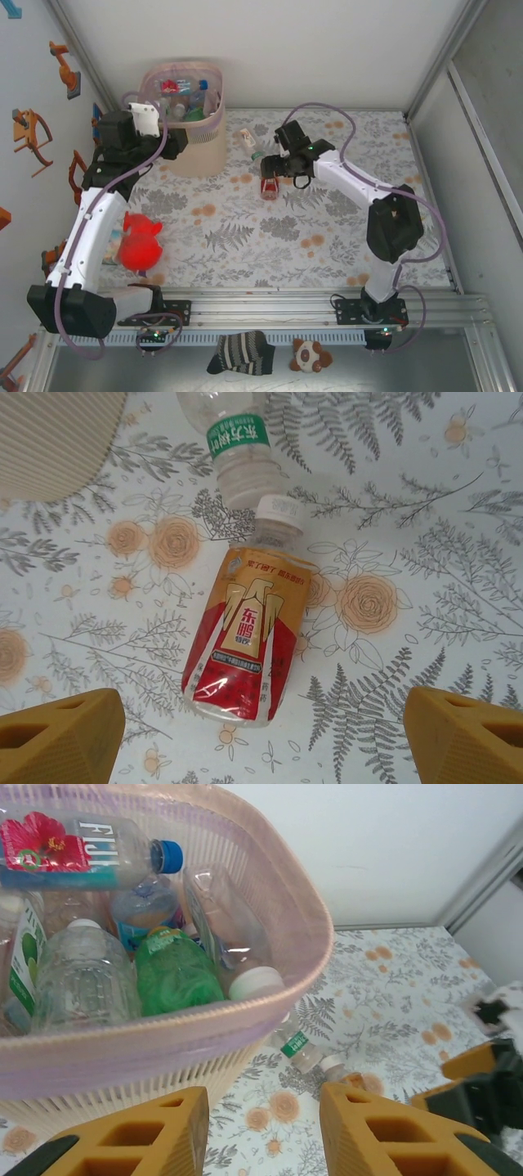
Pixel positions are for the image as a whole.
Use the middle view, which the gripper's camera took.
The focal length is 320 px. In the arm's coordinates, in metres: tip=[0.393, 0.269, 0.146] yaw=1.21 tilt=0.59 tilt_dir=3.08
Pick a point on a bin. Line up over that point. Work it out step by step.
Bin: pixel (49, 441)
Going straight down, the gripper lands at: (294, 663)
Gap right in the image ≈ -0.157 m
Gap up in the image ≈ 0.142 m
Image right, in the arm's axes = (cos(yaw), sin(yaw)) = (cos(1.21), sin(1.21)) = (0.353, 0.936)
Image up, in the arm's axes = (-sin(yaw), cos(yaw)) = (-0.936, 0.353)
Move = gap right × image right + gap up × image up = -0.157 × (0.353, 0.936) + 0.142 × (-0.936, 0.353) = (-0.188, -0.097) m
New position = tip + move = (0.393, 0.269) + (-0.188, -0.097) = (0.205, 0.172) m
Length of the move = √((-0.188)² + (-0.097)²) = 0.212 m
Lined up before moving (within 0.02 m)? 0.212 ≥ 0.02, so no
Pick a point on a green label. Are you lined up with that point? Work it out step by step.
Green label: pixel (235, 433)
Going straight down, the gripper lands at: (294, 663)
Gap right in the image ≈ -0.034 m
Gap up in the image ≈ 0.139 m
Image right, in the arm's axes = (cos(yaw), sin(yaw)) = (cos(1.21), sin(1.21)) = (0.353, 0.936)
Image up, in the arm's axes = (-sin(yaw), cos(yaw)) = (-0.936, 0.353)
Move = gap right × image right + gap up × image up = -0.034 × (0.353, 0.936) + 0.139 × (-0.936, 0.353) = (-0.142, 0.017) m
New position = tip + move = (0.393, 0.269) + (-0.142, 0.017) = (0.251, 0.286) m
Length of the move = √((-0.142)² + 0.017²) = 0.143 m
Lined up (within 0.02 m)? 0.143 ≥ 0.02, so no
